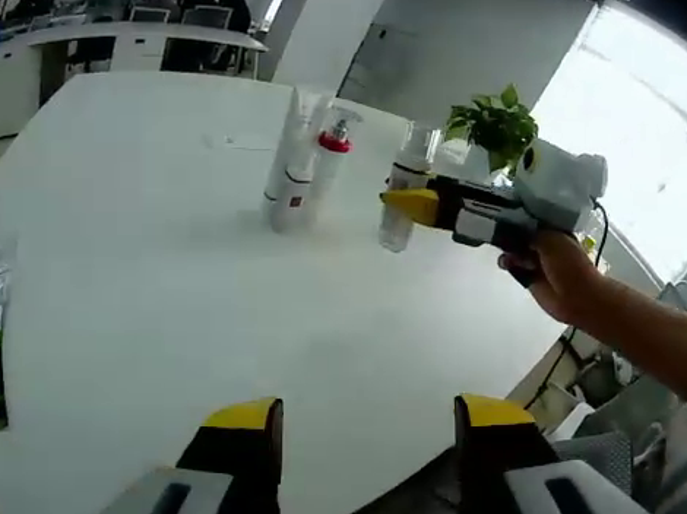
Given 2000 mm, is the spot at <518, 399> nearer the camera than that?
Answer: yes
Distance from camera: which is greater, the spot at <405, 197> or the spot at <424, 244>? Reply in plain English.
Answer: The spot at <424, 244> is farther.
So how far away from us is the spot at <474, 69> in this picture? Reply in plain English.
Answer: Around 2220 mm.
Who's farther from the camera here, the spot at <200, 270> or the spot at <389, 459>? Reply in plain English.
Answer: The spot at <200, 270>, it's more distant.
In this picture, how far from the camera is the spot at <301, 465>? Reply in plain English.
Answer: 201 mm, roughly.
